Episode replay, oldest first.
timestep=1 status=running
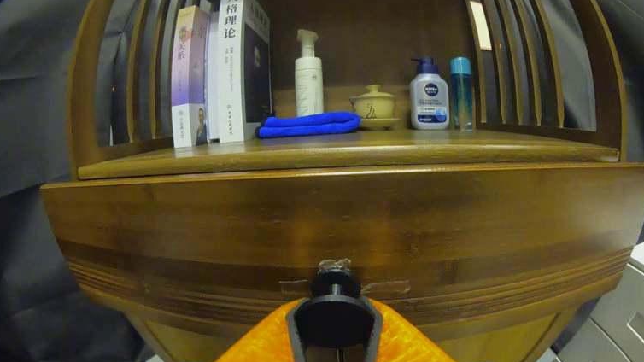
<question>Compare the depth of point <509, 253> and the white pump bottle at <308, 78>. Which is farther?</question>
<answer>The white pump bottle at <308, 78></answer>
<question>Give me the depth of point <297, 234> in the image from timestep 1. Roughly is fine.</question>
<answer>6 inches</answer>
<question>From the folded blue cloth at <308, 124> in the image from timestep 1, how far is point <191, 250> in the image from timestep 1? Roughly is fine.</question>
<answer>10 inches</answer>
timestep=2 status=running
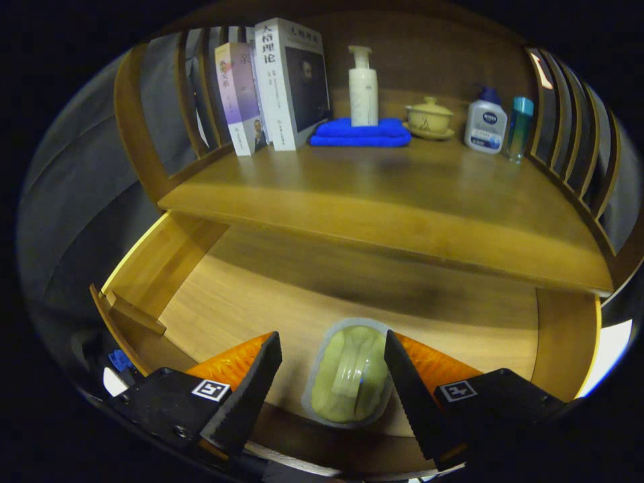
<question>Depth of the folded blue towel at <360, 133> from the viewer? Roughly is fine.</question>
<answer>10 inches</answer>
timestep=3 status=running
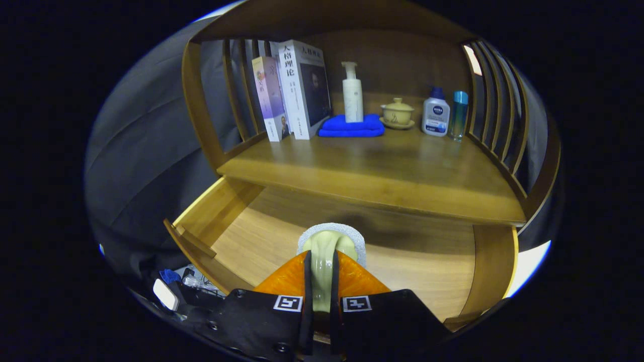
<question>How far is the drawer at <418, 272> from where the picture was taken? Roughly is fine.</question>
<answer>7 inches</answer>
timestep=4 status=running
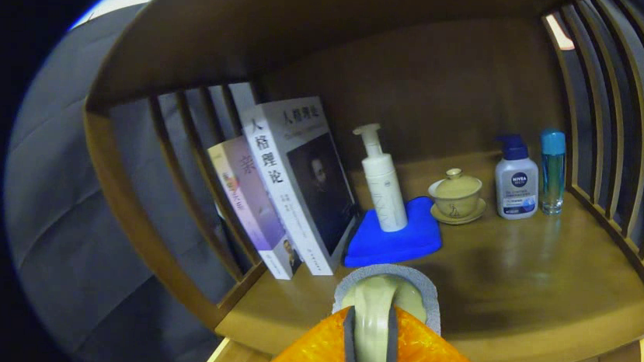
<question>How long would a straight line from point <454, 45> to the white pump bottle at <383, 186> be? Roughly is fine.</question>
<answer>12 inches</answer>
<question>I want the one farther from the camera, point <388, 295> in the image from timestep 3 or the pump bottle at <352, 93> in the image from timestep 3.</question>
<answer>The pump bottle at <352, 93> in the image from timestep 3</answer>
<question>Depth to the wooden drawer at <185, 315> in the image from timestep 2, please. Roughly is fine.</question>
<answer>9 inches</answer>
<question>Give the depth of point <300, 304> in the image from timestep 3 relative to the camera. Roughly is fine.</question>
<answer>2 inches</answer>
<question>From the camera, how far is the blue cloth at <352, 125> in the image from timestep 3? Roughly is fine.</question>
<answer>13 inches</answer>
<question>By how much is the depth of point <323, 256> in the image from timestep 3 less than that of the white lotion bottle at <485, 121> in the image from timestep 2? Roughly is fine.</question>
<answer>3 inches</answer>
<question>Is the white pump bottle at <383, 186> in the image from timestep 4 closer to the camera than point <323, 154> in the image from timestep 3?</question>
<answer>No</answer>
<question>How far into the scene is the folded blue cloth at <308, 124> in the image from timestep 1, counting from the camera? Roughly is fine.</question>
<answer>15 inches</answer>
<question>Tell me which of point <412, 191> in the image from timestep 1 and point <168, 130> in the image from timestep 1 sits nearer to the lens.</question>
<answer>Point <412, 191> in the image from timestep 1</answer>
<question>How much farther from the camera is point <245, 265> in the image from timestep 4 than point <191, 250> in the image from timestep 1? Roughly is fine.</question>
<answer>9 inches</answer>
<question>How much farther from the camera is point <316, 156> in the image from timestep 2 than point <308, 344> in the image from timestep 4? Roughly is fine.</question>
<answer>7 inches</answer>
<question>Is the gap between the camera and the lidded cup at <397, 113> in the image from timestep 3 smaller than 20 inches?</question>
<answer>Yes</answer>
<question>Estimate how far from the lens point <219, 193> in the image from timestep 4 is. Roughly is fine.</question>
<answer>15 inches</answer>
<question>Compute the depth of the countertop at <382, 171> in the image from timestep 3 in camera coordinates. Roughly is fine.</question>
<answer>8 inches</answer>
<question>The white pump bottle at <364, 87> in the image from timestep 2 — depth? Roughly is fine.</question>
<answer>10 inches</answer>
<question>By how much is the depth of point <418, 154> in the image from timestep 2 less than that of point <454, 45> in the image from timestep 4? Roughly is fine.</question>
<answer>3 inches</answer>
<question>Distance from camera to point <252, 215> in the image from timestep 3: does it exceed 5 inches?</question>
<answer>Yes</answer>
